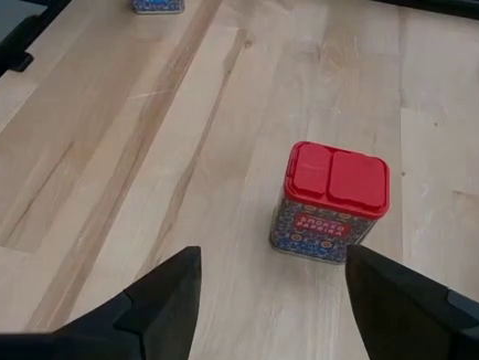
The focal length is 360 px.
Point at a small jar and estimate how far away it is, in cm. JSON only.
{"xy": [332, 204], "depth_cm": 21.9}
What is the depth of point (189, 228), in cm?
29.0
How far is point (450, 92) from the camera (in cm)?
40.2
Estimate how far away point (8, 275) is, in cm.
26.0
